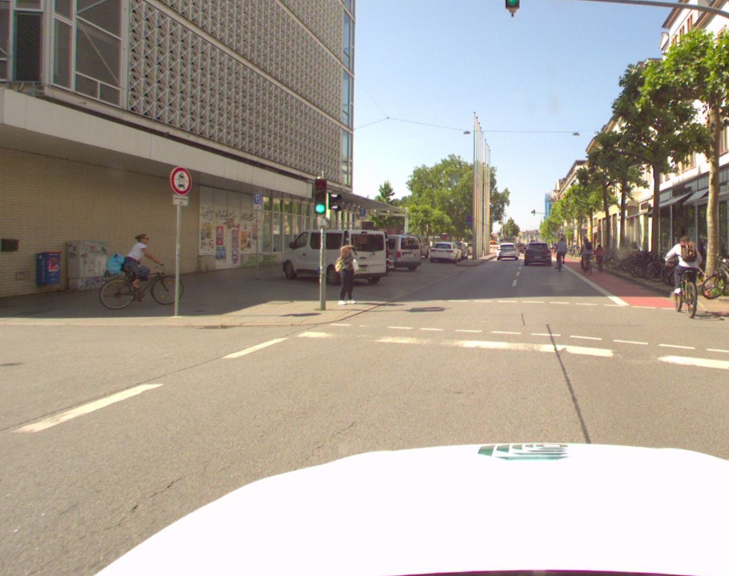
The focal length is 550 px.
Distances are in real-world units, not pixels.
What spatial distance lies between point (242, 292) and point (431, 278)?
8.77m

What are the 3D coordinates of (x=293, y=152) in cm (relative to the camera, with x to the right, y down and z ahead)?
(-351, -737, 3190)

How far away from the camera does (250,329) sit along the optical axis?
11.5 meters

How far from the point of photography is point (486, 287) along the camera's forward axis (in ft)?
62.1

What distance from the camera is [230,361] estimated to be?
8.27m

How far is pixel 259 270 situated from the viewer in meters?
27.6

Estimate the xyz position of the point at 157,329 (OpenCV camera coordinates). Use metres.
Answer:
(-3.63, 0.69, 11.95)

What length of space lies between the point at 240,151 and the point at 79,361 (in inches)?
750

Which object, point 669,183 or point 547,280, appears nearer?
point 547,280

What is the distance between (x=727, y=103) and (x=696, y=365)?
8.99 m

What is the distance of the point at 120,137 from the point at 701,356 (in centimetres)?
1584

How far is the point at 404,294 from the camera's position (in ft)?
58.0

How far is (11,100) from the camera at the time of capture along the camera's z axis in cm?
1397

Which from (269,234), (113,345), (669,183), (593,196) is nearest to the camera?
(113,345)

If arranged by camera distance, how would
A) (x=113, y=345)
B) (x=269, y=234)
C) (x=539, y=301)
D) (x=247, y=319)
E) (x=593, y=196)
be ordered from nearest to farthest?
(x=113, y=345), (x=247, y=319), (x=539, y=301), (x=269, y=234), (x=593, y=196)

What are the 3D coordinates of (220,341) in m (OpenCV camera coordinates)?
(-2.14, 0.81, 10.04)

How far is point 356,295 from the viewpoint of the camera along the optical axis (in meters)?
17.0

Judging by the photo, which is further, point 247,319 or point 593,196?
point 593,196

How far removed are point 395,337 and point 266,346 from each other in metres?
1.91

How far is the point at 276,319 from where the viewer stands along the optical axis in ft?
40.8

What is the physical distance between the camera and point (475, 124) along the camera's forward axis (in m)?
42.4

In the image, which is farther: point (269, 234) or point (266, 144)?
point (269, 234)

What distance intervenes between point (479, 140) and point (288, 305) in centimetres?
3557
